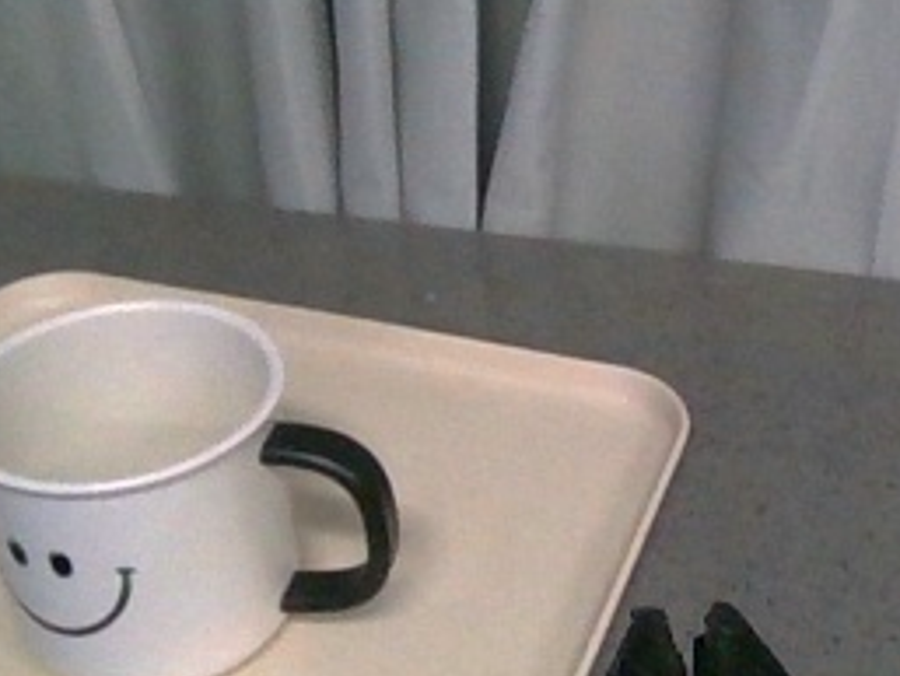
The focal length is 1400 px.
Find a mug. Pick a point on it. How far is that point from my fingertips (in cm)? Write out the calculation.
Where the fingertips would meet: pixel (685, 649), depth ~ 10.0 cm
Mug: pixel (120, 443), depth ~ 44.7 cm
Ahead = object depth - fingertip depth = 44.7 - 10.0 = 34.7 cm
Right of the fingertips ~ -15.4 cm
Down from the fingertips ~ 1.2 cm
Total distance = sqrt(ahead**2 + right**2 + down**2) = sqrt(34.7**2 + (-15.4)**2 + 1.2**2) = 38.0 cm
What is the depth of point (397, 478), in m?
0.507
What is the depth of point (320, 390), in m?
0.557
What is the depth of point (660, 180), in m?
0.636
